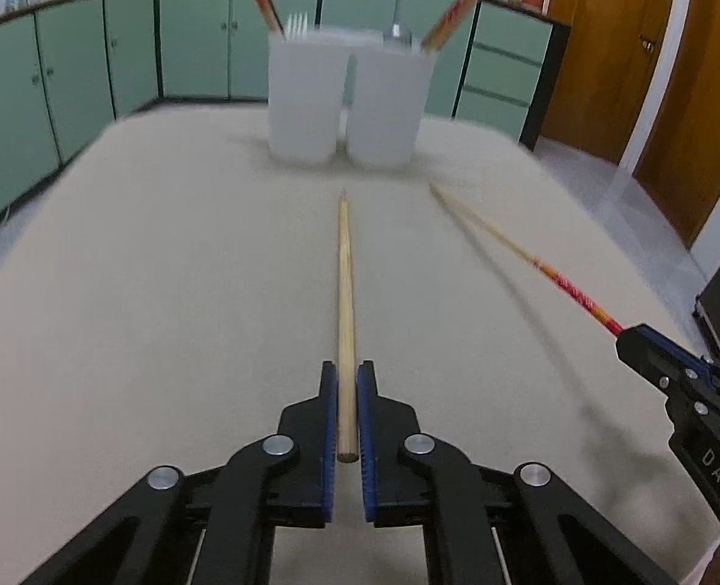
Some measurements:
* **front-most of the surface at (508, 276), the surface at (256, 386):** The surface at (256, 386)
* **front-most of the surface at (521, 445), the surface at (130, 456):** The surface at (130, 456)
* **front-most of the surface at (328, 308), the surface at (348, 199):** The surface at (328, 308)
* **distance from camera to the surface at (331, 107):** 30.6 centimetres
